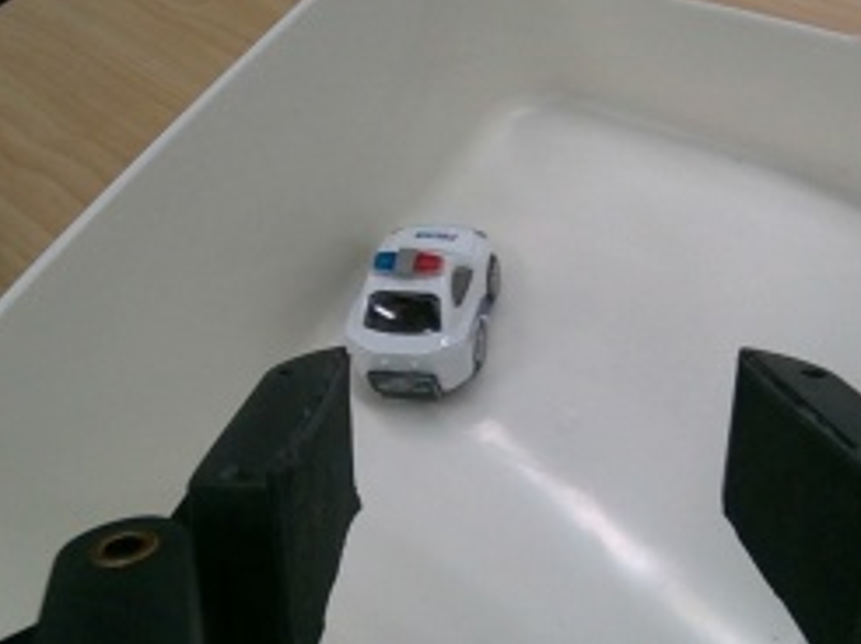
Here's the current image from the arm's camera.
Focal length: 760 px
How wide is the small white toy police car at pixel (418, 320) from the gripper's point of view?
around 4.2 cm
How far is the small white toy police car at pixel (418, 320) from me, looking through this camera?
around 22.7 cm
